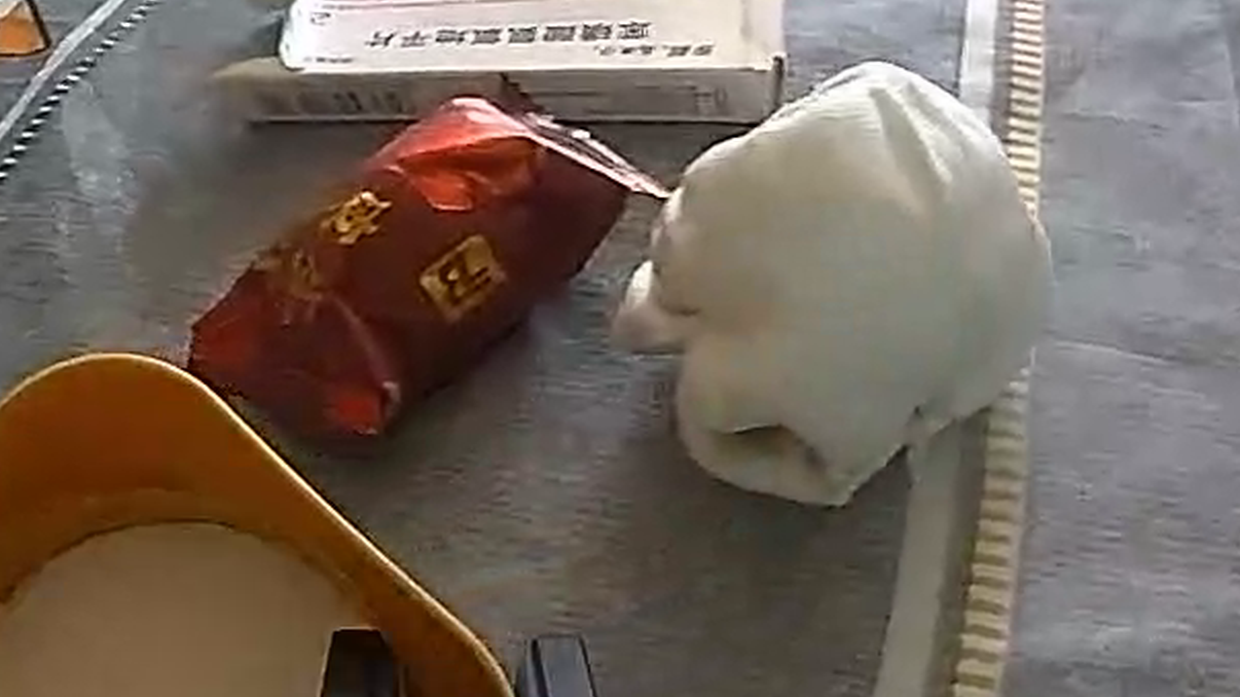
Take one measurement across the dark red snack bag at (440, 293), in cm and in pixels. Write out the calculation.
Physical size ≈ 3.5 cm
Opposite edges: (346, 186), (492, 353)
Apparent size = √((492 - 346)² + (353 - 186)²) = 222 px
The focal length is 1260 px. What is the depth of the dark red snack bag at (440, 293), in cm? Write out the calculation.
Distance from the camera = focal length · physical size / apparent size = 1260 · 3.5 / 222 = 19.9 cm
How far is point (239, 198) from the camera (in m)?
0.25
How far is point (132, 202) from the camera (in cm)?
25.3
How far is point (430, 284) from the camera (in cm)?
19.1
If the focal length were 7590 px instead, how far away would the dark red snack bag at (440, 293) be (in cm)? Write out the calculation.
Distance from the camera = focal length · physical size / apparent size = 7590 · 3.5 / 222 = 119.7 cm
